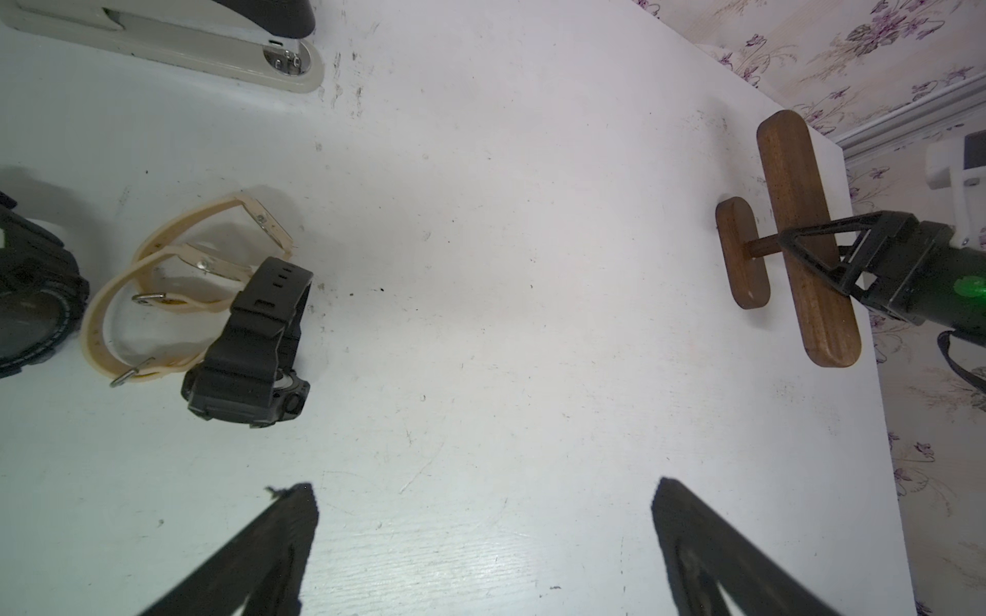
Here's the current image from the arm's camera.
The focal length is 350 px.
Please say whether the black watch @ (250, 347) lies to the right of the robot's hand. nope
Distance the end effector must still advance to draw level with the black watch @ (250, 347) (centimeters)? 6.4 cm
